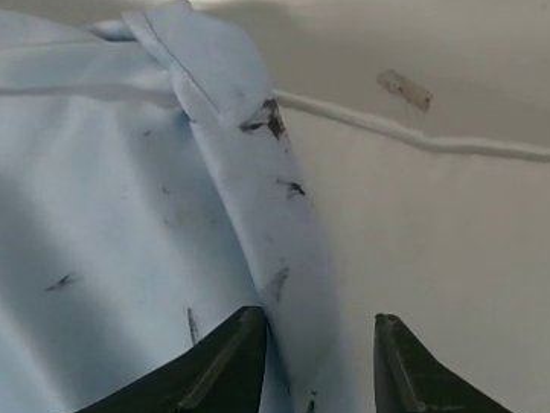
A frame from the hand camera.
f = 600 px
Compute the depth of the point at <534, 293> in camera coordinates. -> Looking through the camera, the point at <534, 293> is about 8.1 in away.
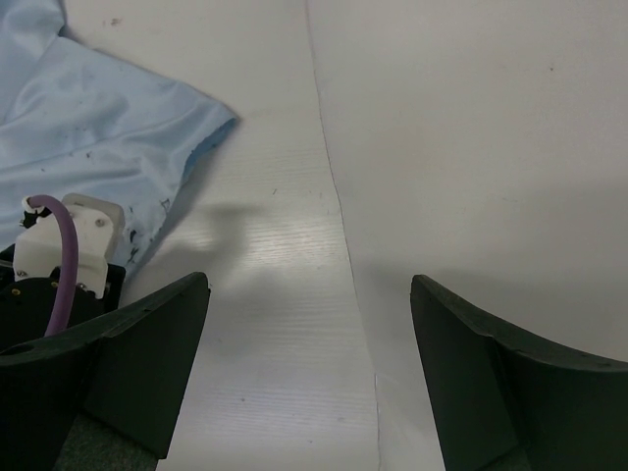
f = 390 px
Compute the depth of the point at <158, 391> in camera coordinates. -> Looking through the camera, the point at <158, 391> is about 4.1 in away.
